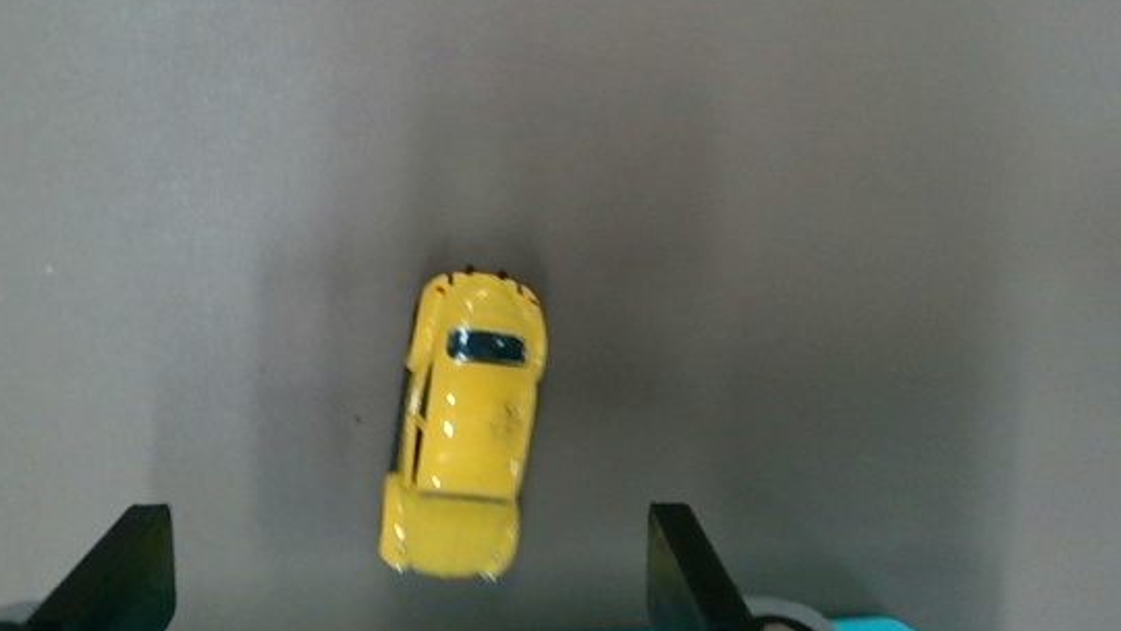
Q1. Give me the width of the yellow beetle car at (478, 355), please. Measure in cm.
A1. Close to 4.4 cm.

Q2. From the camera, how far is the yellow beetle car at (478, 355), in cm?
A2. Depth: 25.8 cm.

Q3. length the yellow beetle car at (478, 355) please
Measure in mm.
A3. Around 102 mm, longest side.

